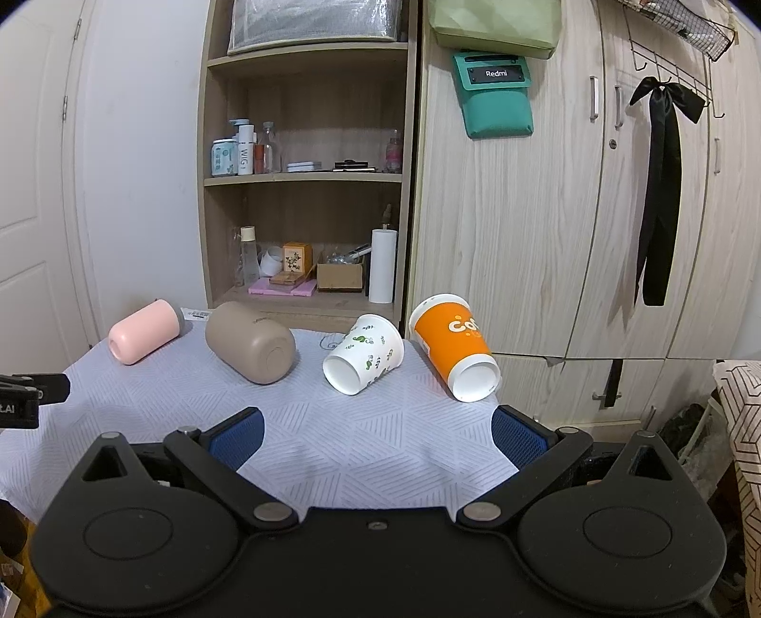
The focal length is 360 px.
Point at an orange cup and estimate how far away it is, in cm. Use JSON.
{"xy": [454, 346], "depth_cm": 39.4}
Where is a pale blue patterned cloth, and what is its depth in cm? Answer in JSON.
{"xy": [333, 428], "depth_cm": 34.1}
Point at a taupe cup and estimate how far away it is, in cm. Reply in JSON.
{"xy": [250, 343], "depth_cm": 36.7}
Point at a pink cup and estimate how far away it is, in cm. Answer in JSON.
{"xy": [143, 330], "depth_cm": 40.7}
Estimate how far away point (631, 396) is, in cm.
79.6
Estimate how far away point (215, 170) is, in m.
0.700
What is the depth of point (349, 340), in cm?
39.2
